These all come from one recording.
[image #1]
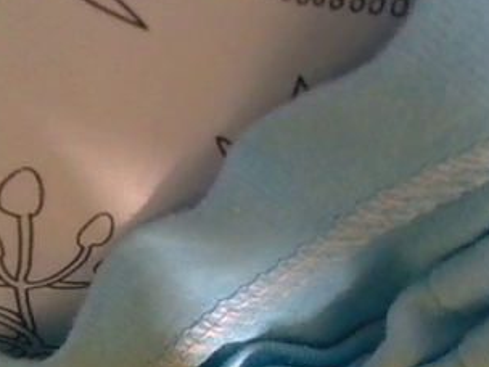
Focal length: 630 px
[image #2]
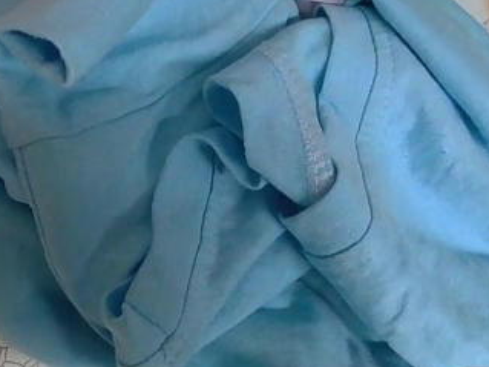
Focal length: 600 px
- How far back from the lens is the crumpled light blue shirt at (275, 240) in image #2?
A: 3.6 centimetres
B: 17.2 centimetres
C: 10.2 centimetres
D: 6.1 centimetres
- B
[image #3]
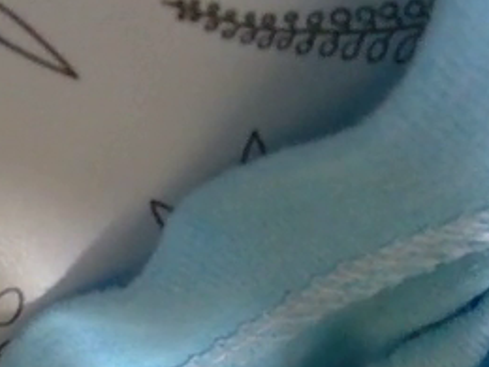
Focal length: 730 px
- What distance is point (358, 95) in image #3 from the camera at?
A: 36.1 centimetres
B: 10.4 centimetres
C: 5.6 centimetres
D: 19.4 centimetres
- C
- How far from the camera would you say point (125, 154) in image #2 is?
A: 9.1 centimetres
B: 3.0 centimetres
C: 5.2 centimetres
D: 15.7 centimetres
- D
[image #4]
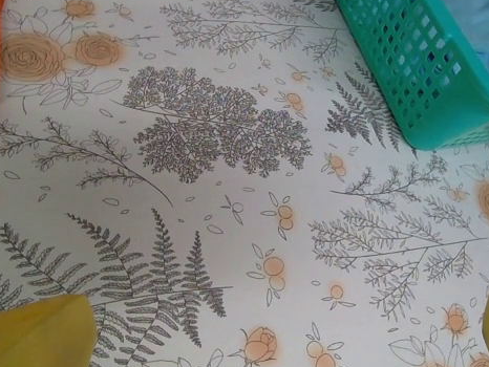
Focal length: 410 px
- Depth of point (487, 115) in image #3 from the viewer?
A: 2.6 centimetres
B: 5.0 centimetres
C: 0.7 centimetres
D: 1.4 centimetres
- B
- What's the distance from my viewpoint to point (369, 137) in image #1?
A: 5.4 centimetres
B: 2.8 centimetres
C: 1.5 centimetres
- A
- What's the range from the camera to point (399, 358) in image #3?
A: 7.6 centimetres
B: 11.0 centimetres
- A
